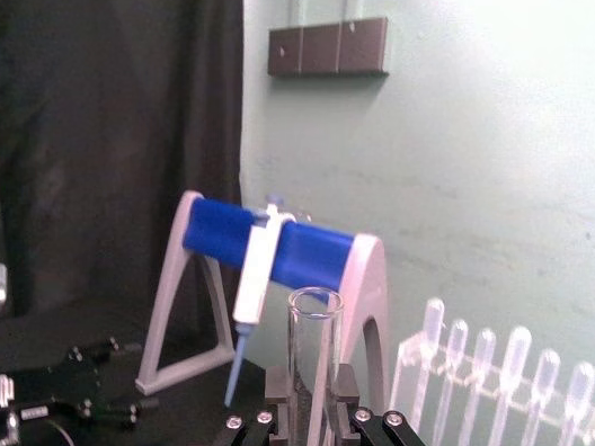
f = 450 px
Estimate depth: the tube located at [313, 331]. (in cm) Depth: 13.7 cm.
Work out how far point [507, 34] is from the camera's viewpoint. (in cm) The depth is 67.5 cm.
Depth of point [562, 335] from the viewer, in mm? The camera is 681 mm from point [562, 335].
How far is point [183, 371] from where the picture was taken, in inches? 25.1 in from the camera.
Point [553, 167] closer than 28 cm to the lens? no
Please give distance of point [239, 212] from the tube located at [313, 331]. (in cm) roughly 40.0 cm
